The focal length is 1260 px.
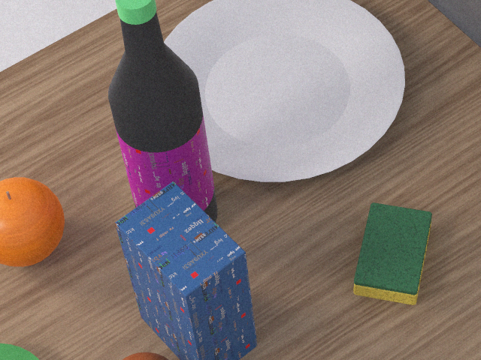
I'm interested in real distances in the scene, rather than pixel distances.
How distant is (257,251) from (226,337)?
0.132 meters

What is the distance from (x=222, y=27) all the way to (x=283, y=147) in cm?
16.6

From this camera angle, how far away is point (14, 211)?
1121mm

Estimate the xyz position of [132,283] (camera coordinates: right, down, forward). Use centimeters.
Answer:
(-9.3, 8.9, 108.1)

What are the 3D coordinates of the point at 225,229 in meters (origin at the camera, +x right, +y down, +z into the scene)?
(-0.015, 0.047, 1.184)

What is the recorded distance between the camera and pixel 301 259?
3.801ft

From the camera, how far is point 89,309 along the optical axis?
1.144 metres

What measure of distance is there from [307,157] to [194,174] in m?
0.155

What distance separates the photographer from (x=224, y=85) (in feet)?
4.200

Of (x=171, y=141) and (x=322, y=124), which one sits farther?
(x=322, y=124)

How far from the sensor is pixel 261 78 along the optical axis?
1.282 m

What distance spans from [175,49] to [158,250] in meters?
0.361

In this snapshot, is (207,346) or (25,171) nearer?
(207,346)

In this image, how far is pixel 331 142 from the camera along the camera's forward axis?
1.222 metres

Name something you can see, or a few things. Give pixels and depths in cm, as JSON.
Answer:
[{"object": "box", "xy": [188, 277], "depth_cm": 97.1}, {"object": "bottle", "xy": [158, 112], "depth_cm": 101.8}]

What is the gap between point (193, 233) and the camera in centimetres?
99.4

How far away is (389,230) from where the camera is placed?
114.1 centimetres

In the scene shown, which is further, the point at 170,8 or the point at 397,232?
the point at 170,8
